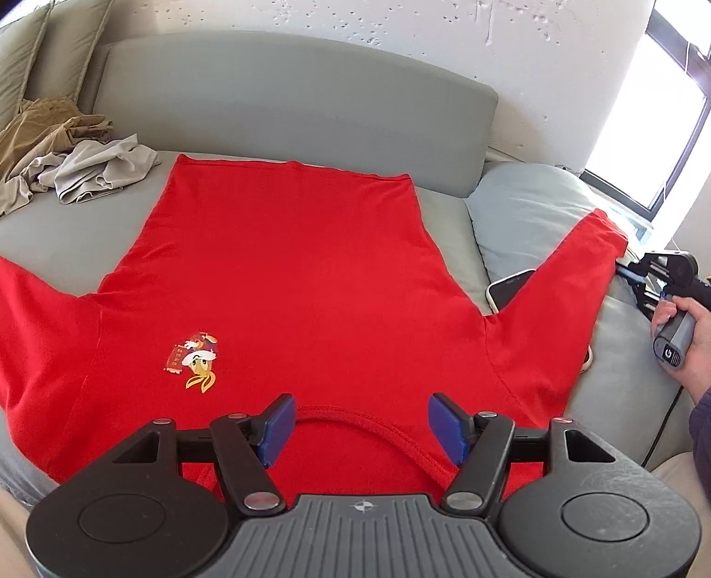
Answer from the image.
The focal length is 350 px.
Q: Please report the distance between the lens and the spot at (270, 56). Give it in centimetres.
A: about 54.7 centimetres
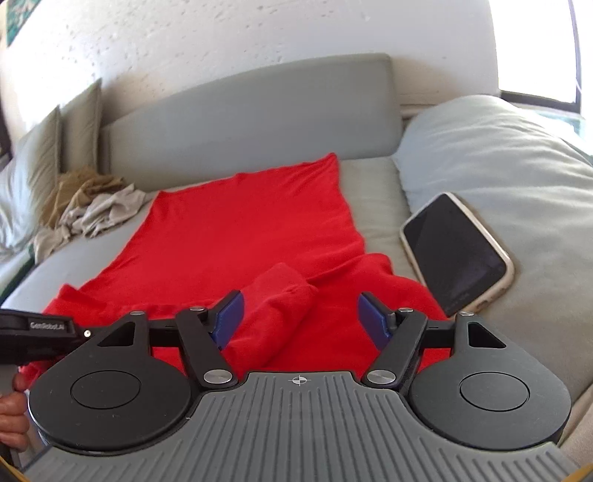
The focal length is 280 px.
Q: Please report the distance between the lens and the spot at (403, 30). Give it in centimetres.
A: about 53.6 centimetres
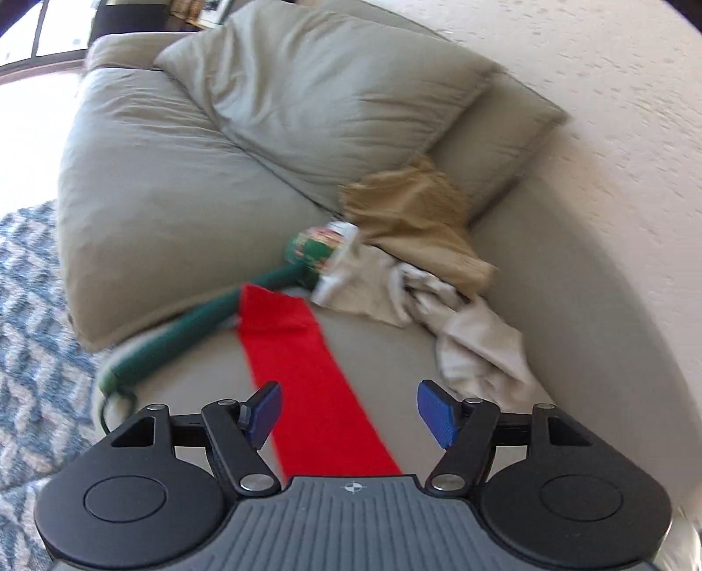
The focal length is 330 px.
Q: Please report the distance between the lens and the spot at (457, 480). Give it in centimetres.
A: about 6.0 centimetres
